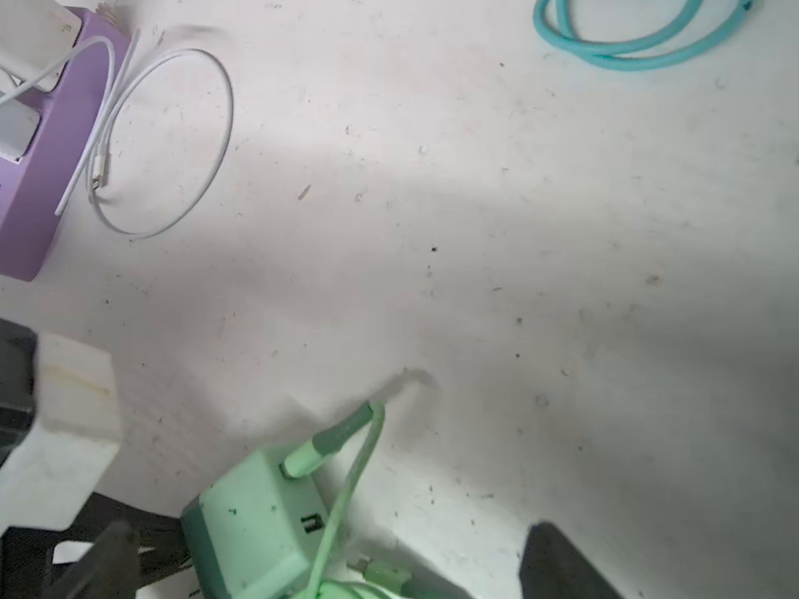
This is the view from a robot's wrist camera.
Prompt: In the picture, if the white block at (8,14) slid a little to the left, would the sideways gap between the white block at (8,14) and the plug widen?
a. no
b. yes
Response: b

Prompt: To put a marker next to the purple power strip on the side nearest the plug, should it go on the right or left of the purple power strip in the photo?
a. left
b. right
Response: b

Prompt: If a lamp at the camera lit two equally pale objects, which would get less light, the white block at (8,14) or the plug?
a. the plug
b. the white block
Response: b

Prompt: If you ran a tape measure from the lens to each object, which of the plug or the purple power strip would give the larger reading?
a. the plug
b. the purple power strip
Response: b

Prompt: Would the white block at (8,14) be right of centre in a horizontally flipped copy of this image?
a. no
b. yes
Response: b

